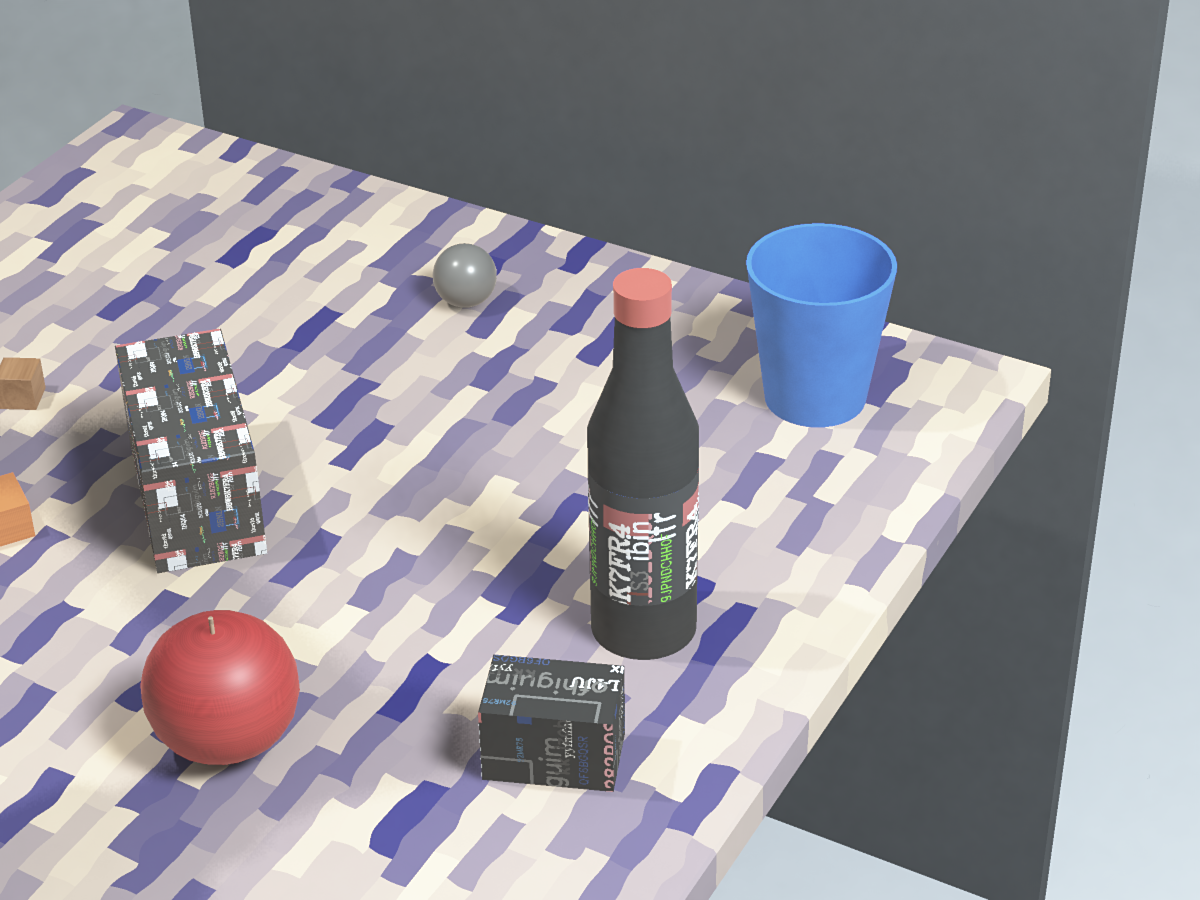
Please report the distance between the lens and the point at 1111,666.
7.5 feet
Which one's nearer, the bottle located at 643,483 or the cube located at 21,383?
The bottle
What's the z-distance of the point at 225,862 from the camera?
4.2 feet
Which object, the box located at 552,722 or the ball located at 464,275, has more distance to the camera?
The ball
